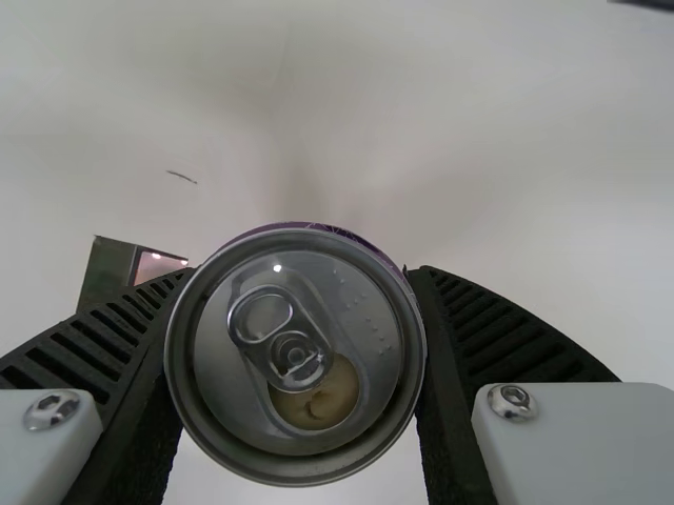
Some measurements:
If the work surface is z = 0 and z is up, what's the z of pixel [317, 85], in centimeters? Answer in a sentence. Pixel [317, 85] is 0.0 centimeters above the work surface.
